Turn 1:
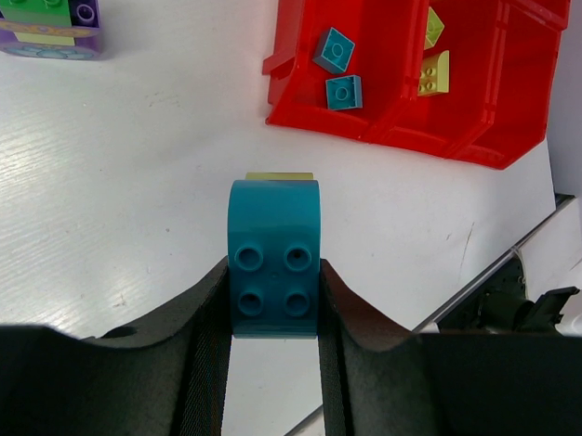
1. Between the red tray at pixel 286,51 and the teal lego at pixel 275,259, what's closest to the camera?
The teal lego sits closer.
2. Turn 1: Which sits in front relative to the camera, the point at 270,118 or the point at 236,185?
The nearer one is the point at 236,185.
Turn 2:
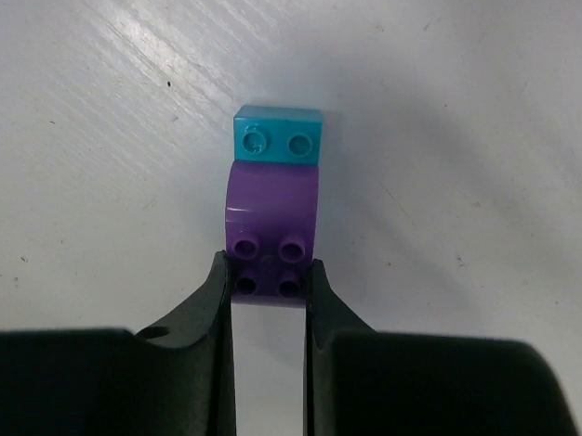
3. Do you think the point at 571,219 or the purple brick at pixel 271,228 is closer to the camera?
The purple brick at pixel 271,228.
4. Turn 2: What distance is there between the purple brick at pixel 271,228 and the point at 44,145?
roughly 10.7 cm
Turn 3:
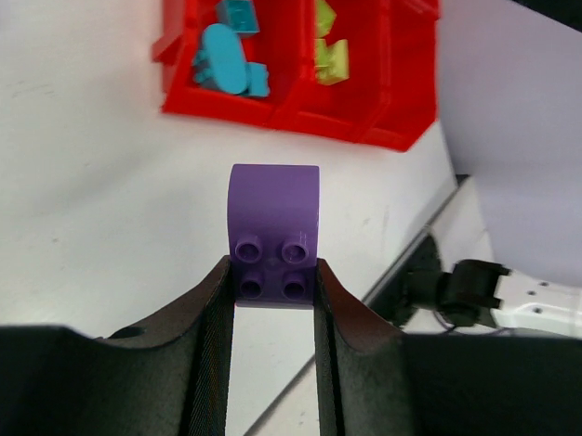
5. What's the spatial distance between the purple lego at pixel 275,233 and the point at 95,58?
It's about 26.5 cm.
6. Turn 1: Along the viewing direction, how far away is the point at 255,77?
35.0 cm from the camera.
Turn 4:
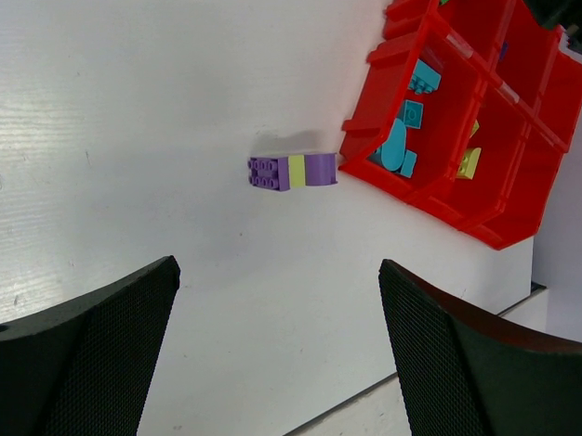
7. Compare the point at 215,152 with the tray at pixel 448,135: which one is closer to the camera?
The point at 215,152, I think.
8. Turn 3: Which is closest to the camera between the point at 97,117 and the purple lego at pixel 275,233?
The purple lego at pixel 275,233 is closer.
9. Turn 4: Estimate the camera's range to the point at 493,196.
It's 49.9 cm away.
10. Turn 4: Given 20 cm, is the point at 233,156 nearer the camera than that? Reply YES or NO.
NO
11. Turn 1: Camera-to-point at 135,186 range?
Around 31.2 cm.
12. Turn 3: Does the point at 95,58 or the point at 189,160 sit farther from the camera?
The point at 189,160 is further.
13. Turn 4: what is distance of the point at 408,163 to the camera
Roughly 45.8 cm from the viewpoint.
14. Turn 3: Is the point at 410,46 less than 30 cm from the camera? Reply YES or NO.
NO
